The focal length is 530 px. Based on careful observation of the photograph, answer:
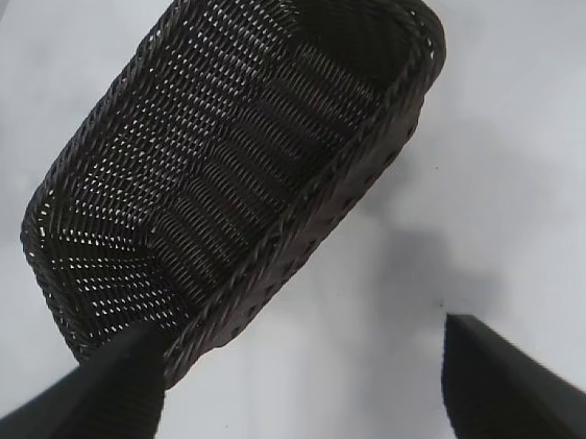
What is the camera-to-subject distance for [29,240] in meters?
0.367

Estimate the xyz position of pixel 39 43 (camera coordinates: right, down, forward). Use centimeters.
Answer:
(-29.6, -20.6, 62.9)

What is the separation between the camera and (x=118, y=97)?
36.2 centimetres

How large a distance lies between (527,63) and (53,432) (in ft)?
1.155

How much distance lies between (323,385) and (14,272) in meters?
0.354

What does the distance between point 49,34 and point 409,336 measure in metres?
0.542

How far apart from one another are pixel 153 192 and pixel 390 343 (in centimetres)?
21.0

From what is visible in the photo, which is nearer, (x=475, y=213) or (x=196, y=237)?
(x=475, y=213)

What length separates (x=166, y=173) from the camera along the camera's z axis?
41.0 centimetres

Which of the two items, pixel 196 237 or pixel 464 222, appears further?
pixel 196 237

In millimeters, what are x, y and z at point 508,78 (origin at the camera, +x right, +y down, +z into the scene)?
(139, -91, 349)

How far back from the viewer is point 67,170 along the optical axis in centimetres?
36.6

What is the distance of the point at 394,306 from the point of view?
33.9 cm

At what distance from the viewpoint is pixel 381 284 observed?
1.141 ft

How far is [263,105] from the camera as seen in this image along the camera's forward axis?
0.417 m

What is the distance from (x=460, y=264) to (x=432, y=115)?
10.6 cm

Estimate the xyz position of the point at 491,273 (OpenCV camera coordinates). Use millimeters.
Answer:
(118, 32, 318)

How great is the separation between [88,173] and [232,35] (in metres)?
0.141

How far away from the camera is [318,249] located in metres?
0.374

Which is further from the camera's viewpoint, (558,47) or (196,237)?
(196,237)

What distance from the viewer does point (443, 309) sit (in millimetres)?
325
